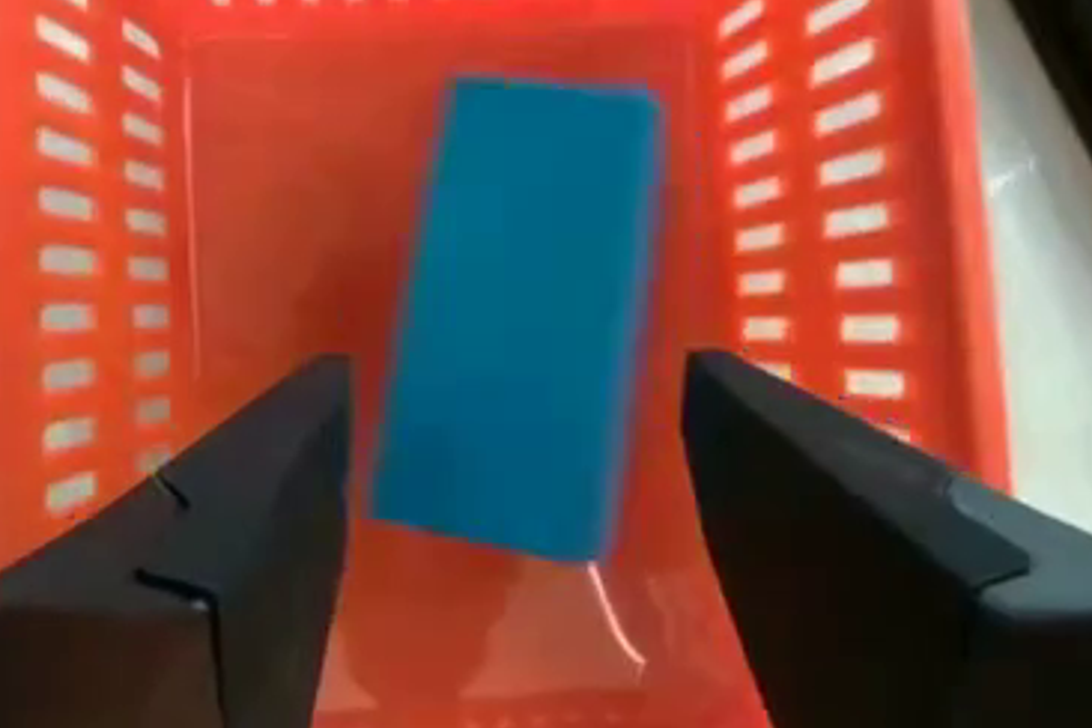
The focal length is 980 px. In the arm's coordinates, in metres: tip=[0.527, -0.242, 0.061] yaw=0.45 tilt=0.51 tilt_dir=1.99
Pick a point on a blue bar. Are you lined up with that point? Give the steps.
Blue bar: at (517, 314)
Spot straight below the gripper: (528, 398)
Error right in the image ≈ -0.001 m
Error up in the image ≈ 0.011 m
Image right, in the arm's axes = (cos(yaw), sin(yaw)) = (cos(0.45), sin(0.45)) = (0.900, 0.435)
Image up, in the arm's axes = (-sin(yaw), cos(yaw)) = (-0.435, 0.900)
Move = error right × image right + error up × image up = -0.001 × (0.900, 0.435) + 0.011 × (-0.435, 0.900) = (-0.006, 0.009) m
Target = tip + move = (0.527, -0.242) + (-0.006, 0.009) = (0.521, -0.233) m
Length of the move = √((-0.006)² + 0.009²) = 0.011 m
Lined up (within 0.02 m)? 0.011 < 0.02, so yes
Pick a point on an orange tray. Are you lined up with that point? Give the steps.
Orange tray: at (70, 246)
Spot straight below the gripper: (528, 398)
Error right in the image ≈ -0.058 m
Error up in the image ≈ 0.018 m
Image right, in the arm's axes = (cos(yaw), sin(yaw)) = (cos(0.45), sin(0.45)) = (0.900, 0.435)
Image up, in the arm's axes = (-sin(yaw), cos(yaw)) = (-0.435, 0.900)
Move = error right × image right + error up × image up = -0.058 × (0.900, 0.435) + 0.018 × (-0.435, 0.900) = (-0.060, -0.009) m
Target = tip + move = (0.527, -0.242) + (-0.060, -0.009) = (0.467, -0.251) m
Length of the move = √((-0.060)² + (-0.009)²) = 0.061 m
Lined up (within 0.02 m)? 0.061 ≥ 0.02, so no
